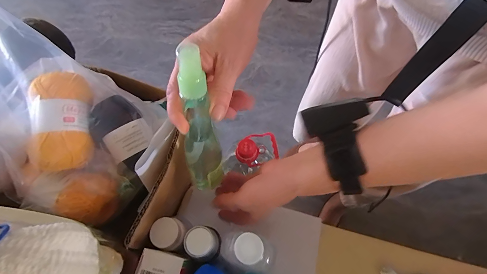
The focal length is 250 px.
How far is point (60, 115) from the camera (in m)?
0.289
